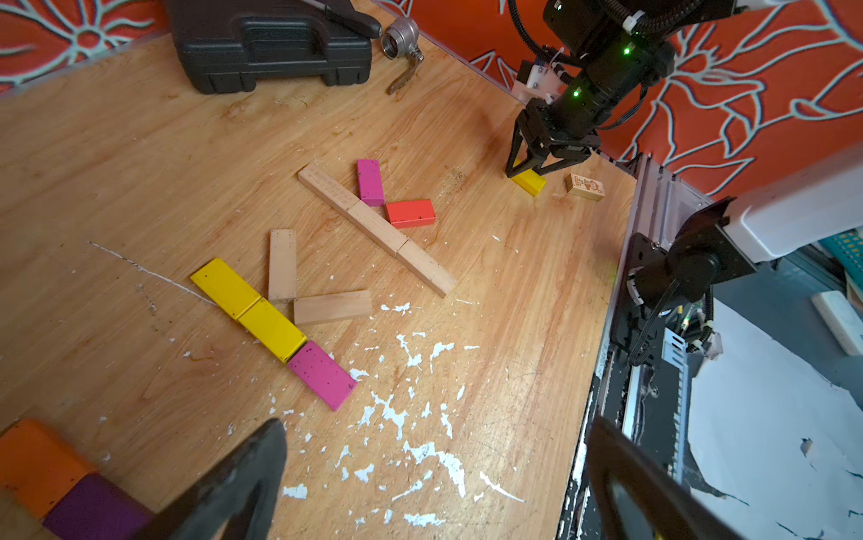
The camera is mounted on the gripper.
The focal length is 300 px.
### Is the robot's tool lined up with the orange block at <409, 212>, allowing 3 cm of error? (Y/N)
N

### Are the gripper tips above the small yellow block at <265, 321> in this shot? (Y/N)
N

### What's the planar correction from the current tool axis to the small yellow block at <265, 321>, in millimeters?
162 mm left, 89 mm down

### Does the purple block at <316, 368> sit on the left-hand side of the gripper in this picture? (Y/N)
Y

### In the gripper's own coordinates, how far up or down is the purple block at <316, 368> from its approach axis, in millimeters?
121 mm down

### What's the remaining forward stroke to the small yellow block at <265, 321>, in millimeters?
about 169 mm

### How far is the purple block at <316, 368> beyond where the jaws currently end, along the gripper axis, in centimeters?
about 14.5 cm

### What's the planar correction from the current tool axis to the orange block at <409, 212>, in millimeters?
35 mm left, 34 mm down

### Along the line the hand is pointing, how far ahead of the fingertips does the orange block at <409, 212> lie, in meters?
about 0.305 m

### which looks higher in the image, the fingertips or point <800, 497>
the fingertips

